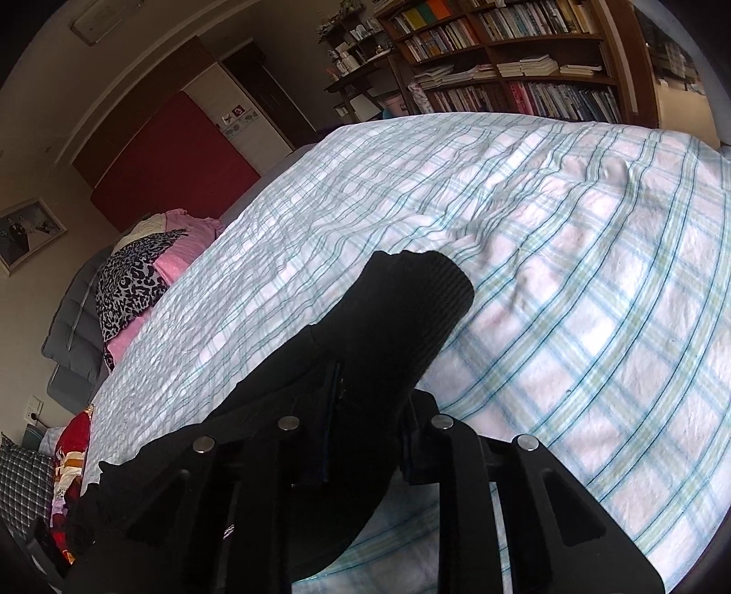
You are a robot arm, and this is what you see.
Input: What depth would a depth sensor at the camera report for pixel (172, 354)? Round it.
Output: 0.4 m
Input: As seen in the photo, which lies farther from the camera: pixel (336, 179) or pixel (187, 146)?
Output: Pixel (187, 146)
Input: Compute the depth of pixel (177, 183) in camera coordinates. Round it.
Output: 2.7 m
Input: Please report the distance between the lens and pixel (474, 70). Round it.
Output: 1.3 m
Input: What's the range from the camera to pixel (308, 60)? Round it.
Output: 2.7 m
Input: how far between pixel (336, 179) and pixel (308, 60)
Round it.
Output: 3.9 m
